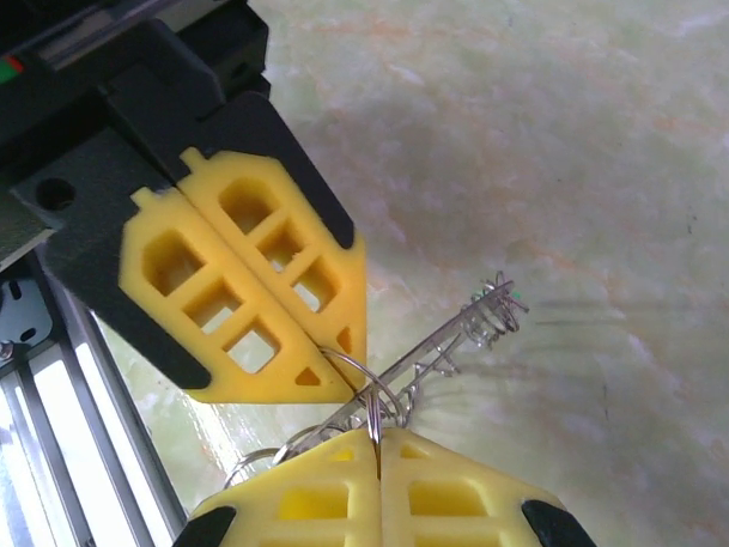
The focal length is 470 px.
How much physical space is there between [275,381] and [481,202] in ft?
0.741

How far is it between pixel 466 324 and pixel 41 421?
26.4 centimetres

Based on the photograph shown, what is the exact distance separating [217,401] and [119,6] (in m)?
0.080

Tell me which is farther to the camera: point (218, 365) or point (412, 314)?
point (412, 314)

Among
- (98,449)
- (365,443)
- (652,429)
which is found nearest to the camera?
(365,443)

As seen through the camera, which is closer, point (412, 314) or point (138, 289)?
point (138, 289)

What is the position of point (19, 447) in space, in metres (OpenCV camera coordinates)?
(-0.207, 0.104, 0.280)

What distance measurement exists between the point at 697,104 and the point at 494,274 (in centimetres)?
17.8

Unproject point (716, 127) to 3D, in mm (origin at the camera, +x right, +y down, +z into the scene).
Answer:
(224, -93, 290)

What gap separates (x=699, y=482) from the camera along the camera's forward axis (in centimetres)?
22.9

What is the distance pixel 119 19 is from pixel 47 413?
28.3 centimetres

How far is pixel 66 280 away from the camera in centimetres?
8.0

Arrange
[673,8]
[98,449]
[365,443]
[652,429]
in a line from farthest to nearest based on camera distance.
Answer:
[673,8] > [98,449] > [652,429] > [365,443]

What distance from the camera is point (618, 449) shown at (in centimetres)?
23.8

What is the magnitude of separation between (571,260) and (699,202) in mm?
86

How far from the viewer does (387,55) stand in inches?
13.50

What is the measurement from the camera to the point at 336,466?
0.247ft

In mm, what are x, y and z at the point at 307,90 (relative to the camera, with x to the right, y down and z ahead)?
(-42, -135, 342)

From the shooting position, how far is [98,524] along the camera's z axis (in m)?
0.262

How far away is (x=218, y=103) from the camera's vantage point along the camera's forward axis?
0.299 feet

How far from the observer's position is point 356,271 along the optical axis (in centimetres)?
10.9

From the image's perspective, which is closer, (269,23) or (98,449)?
(98,449)

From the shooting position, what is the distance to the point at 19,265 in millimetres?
312
